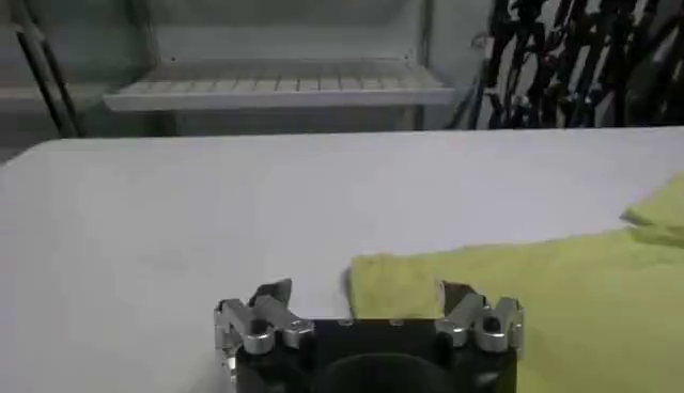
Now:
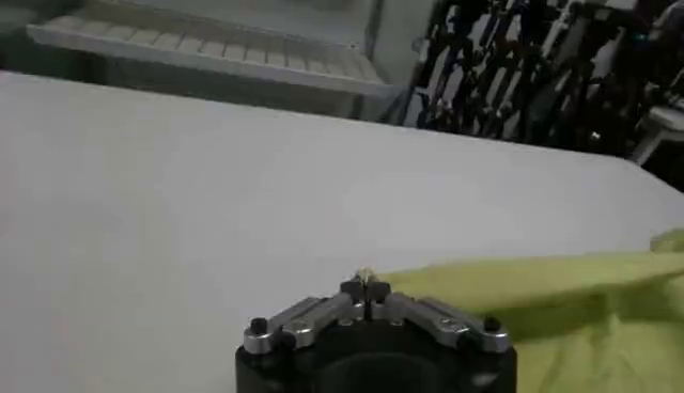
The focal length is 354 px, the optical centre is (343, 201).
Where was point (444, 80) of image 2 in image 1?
[515, 74]
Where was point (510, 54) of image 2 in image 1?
[593, 29]
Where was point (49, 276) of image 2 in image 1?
[79, 375]
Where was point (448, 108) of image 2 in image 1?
[524, 103]
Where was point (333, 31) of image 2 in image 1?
[384, 46]
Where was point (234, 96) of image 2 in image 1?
[292, 129]
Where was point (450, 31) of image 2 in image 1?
[514, 19]
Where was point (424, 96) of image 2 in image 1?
[493, 96]
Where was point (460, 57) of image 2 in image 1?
[530, 44]
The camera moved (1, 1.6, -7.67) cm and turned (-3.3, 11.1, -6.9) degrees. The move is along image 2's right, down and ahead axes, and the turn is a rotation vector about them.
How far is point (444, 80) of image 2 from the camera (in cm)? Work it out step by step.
Same point in image 1: (515, 74)
Lens distortion: small
Corrected for the turn = (515, 74) rotated by (3.3, -11.1, 6.9) degrees = (453, 78)
Parallax in x = 453 - 444 = 9 px, too small to triangulate
Estimated depth ≈ 115.8 cm
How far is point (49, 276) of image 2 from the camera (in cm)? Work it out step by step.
Same point in image 1: (79, 375)
Lens distortion: small
Corrected for the turn = (79, 375) rotated by (3.3, -11.1, 6.9) degrees = (-61, 339)
Parallax in x = -61 - 49 = -110 px
Pixels from centre = -61 - 343 = -404 px
Depth = (focal length * move right - pixels from centre * move ahead) / parallax = (354 * 1 - (-404) * (-7.67)) / (-110) = (354 - 3098.68) / (-110) = -2744.68 / (-110) = 25.0 cm
